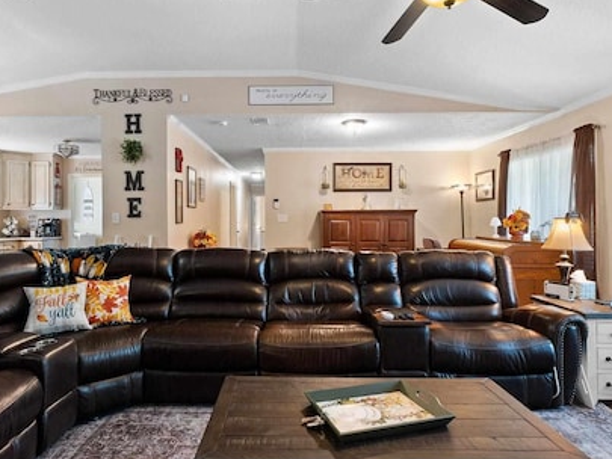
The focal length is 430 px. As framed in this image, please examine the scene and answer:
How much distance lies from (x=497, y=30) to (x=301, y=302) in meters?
2.61

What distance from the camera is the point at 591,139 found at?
14.0ft

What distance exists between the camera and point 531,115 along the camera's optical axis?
16.2ft

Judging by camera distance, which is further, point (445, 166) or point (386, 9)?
point (445, 166)

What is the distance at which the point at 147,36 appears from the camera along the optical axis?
364cm

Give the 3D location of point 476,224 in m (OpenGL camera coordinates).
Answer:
(2.75, 0.10, -7.13)

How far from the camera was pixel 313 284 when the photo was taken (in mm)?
3426

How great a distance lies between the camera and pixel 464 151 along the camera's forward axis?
24.2 ft

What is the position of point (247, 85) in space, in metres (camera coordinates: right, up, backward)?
(-0.66, 1.59, -4.60)

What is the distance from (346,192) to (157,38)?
4.34 metres

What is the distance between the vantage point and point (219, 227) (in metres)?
7.98

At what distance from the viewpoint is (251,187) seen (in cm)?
1273

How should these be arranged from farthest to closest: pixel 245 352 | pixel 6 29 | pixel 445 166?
pixel 445 166 > pixel 6 29 > pixel 245 352

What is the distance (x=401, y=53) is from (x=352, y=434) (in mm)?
3419

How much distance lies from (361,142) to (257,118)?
7.42 ft

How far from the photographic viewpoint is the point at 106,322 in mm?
2951

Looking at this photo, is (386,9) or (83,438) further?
(386,9)

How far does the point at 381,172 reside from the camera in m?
7.43

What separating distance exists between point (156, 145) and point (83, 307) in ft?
7.33

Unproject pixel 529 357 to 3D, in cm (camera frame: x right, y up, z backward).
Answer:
(140, -80, -282)

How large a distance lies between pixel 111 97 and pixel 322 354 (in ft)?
12.0

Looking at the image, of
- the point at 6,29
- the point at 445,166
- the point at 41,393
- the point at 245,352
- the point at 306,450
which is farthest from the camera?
the point at 445,166

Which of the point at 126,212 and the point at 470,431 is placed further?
the point at 126,212
